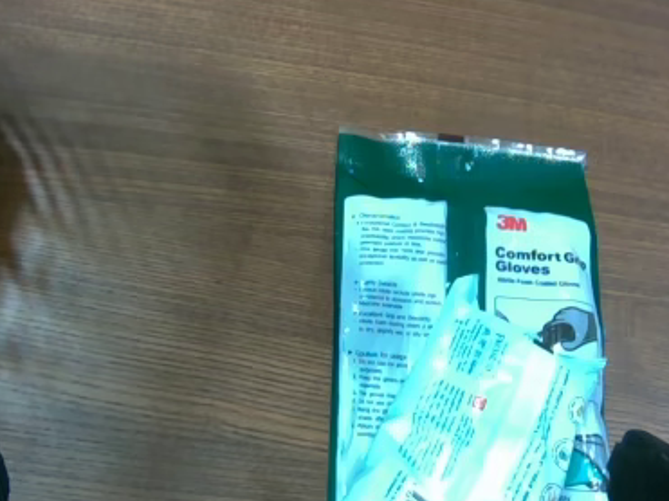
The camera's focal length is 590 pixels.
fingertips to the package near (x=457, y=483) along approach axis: 9.5 centimetres
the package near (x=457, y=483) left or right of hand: right
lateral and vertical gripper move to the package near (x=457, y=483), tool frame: right 5.7 centimetres; down 10.6 centimetres
